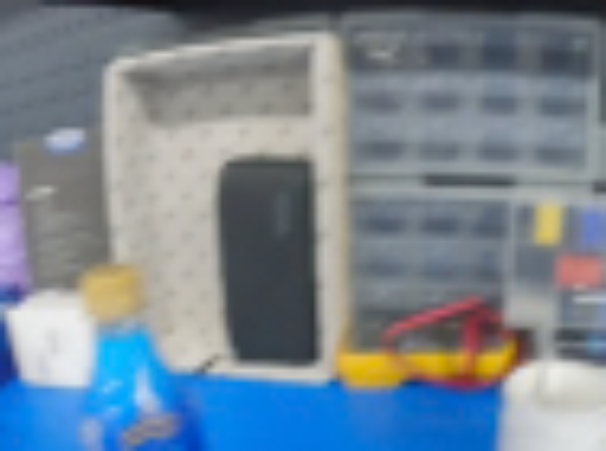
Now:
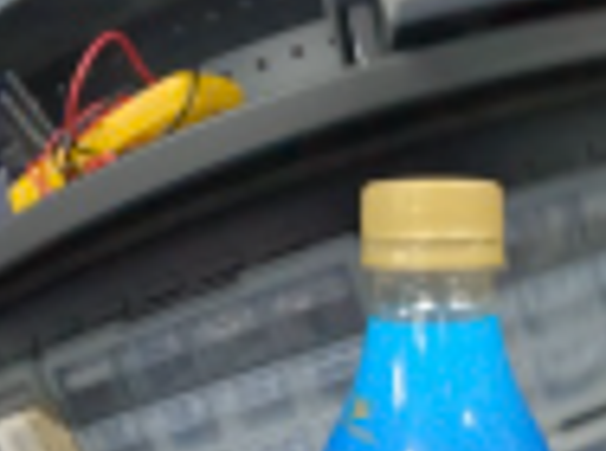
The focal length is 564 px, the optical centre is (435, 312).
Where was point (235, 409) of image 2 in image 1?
[479, 94]
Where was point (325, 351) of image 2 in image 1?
[558, 78]
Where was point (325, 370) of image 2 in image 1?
[552, 92]
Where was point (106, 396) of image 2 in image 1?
[385, 55]
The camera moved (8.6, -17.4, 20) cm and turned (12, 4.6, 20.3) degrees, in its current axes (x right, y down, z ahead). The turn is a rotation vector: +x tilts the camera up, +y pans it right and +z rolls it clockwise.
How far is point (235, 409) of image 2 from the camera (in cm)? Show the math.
Match in image 1: (479, 94)
Lens distortion: too large to triangulate
Depth ≈ 39.0 cm
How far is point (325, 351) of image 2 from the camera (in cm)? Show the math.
Match in image 1: (558, 78)
Lens distortion: too large to triangulate
Depth ≈ 38.8 cm
